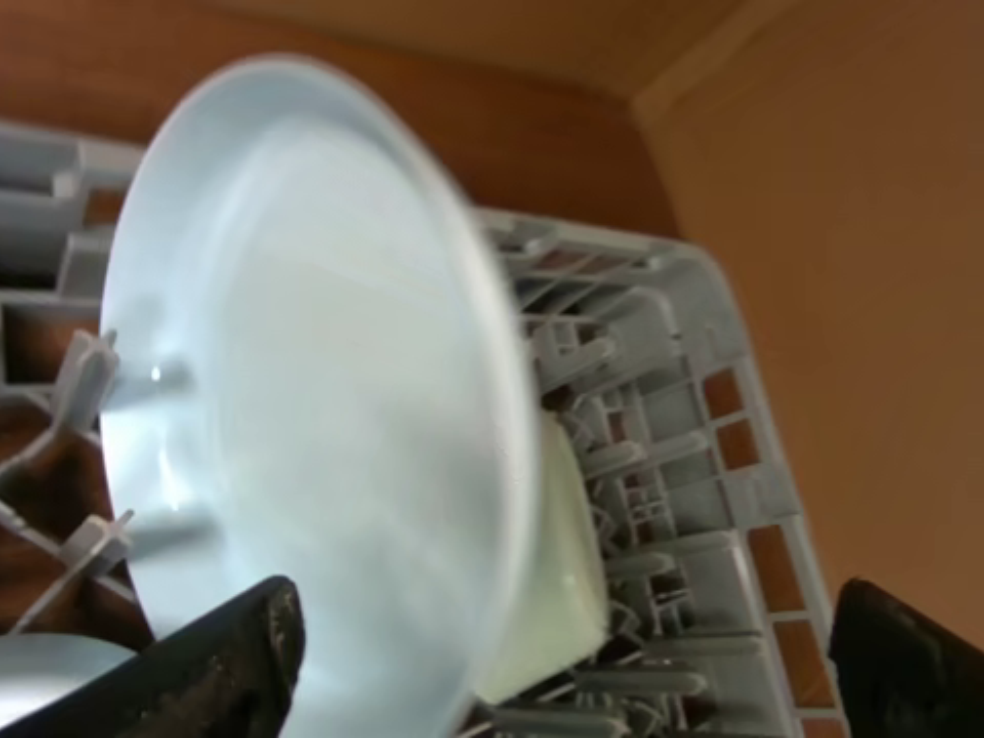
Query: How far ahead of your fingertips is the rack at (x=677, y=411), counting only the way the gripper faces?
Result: 11.9 in.
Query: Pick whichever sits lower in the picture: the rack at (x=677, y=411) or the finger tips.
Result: The finger tips.
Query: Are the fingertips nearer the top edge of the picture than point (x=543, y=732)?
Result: Yes.
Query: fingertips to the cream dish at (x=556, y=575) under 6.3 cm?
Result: No.
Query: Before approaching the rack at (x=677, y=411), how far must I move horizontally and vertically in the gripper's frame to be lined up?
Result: Right 2.6 in / down 5.1 in.
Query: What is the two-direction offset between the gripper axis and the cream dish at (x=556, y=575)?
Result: Left 0.2 in / down 3.9 in.
